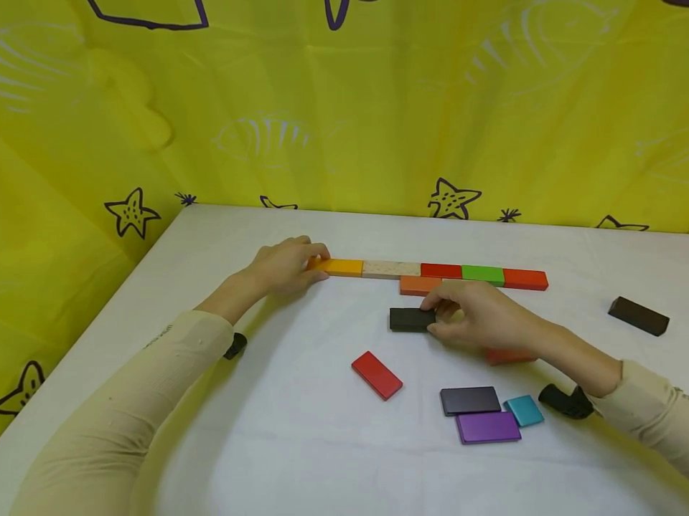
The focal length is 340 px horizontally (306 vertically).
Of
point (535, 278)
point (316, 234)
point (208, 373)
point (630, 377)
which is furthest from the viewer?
point (316, 234)

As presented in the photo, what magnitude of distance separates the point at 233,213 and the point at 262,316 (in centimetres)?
26.1

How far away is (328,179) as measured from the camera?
1.920ft

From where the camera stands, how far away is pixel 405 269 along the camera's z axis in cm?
51.9

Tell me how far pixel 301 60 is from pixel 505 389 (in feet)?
1.656

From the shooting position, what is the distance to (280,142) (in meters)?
0.527

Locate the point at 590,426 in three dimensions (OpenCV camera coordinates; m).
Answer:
(0.265, 0.202, 0.359)

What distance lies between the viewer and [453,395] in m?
0.390

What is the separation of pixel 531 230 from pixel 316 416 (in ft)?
1.566

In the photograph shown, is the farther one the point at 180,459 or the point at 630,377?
the point at 180,459

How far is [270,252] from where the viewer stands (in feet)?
1.559

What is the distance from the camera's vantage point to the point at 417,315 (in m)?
0.454

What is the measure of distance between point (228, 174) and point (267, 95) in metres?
0.188

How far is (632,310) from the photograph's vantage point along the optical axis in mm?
446

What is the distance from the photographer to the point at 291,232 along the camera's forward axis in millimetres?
597

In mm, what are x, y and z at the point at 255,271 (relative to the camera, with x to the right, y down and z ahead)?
(-110, 18, 422)

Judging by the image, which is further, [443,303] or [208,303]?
[443,303]

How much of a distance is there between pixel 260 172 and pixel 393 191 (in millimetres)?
234

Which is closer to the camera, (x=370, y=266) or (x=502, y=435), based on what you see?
(x=502, y=435)

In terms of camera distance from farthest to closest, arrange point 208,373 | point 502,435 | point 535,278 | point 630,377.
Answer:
point 535,278 > point 208,373 > point 502,435 > point 630,377

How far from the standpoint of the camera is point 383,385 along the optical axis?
40.0cm

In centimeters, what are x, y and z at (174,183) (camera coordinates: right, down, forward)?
(-31.7, -15.6, 64.2)

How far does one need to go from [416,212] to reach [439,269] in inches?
5.88
